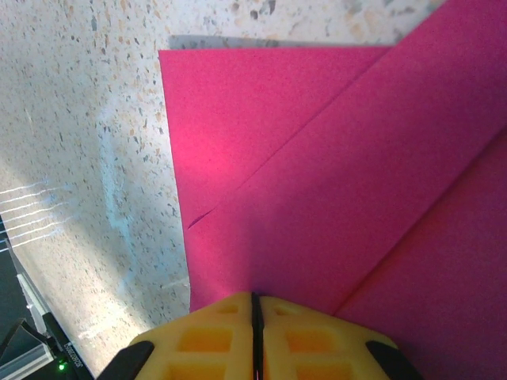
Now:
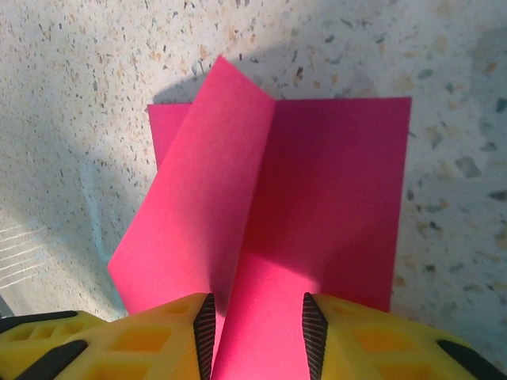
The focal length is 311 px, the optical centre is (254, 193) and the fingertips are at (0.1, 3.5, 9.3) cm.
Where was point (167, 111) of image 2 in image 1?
[186, 60]
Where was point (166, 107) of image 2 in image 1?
[185, 54]
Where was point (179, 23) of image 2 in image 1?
out of view
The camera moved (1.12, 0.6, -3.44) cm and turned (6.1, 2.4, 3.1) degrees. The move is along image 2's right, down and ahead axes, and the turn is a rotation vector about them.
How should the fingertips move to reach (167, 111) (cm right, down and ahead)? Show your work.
Match in image 1: (186, 60)
Lens distortion: small
Corrected for the turn = (186, 60) rotated by (-6.1, -2.4, -3.1) degrees = (169, 100)
Disparity in y = 100 - 111 = -11 px
Pixels from centre = 100 - 193 = -93 px
Depth = (focal length * move down - pixels from centre * move ahead) / disparity = (311 * 0.6 - (-93) * (-3.44)) / (-11) = (186.6 - 319.92) / (-11) = -133.32 / (-11) = 12.1 cm
Right of the camera = (x - centre x) * depth / focal length = (167 - 254) * 12.1 / 311 = -3.4 cm
Down from the camera = (y - centre y) * depth / focal length = (111 - 193) * 12.1 / 311 = -3.2 cm
Offset = (right, down, depth) - fingertips = (-3.4, -3.2, 12.1) - (0.1, 3.5, 9.3) = (-3.5, -6.7, 2.8) cm
Between the fingers? no
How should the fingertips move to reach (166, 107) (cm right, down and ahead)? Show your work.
Match in image 1: (185, 54)
Lens distortion: small
Corrected for the turn = (185, 54) rotated by (-6.1, -2.4, -3.1) degrees = (168, 95)
Disparity in y = 95 - 107 = -12 px
Pixels from centre = 95 - 193 = -98 px
Depth = (focal length * move down - pixels from centre * move ahead) / disparity = (311 * 0.6 - (-98) * (-3.44)) / (-12) = (186.6 - 337.12) / (-12) = -150.52 / (-12) = 12.5 cm
Right of the camera = (x - centre x) * depth / focal length = (166 - 254) * 12.5 / 311 = -3.5 cm
Down from the camera = (y - centre y) * depth / focal length = (107 - 193) * 12.5 / 311 = -3.5 cm
Offset = (right, down, depth) - fingertips = (-3.5, -3.5, 12.5) - (0.1, 3.5, 9.3) = (-3.6, -7.0, 3.2) cm
Between the fingers? no
